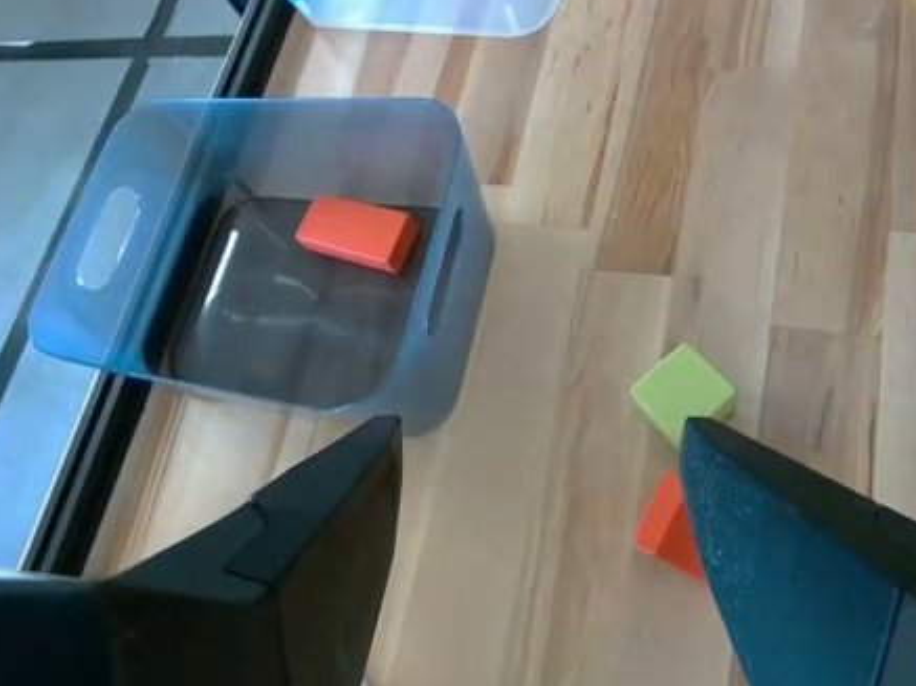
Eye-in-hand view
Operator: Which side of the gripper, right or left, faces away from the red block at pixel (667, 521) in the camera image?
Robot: Left.
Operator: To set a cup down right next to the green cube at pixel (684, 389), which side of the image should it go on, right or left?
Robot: Right.
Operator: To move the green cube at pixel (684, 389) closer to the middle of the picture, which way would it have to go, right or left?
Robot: Left.
